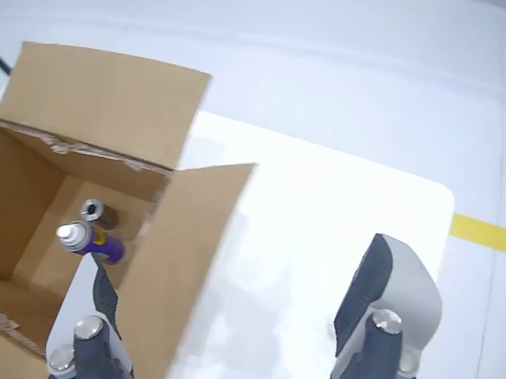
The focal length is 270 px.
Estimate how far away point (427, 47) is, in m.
1.270
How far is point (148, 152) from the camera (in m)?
0.305
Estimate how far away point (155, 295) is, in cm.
25.9
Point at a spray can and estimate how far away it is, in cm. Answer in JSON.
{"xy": [78, 237], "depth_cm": 35.8}
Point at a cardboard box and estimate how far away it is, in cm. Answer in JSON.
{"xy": [83, 123], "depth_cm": 32.5}
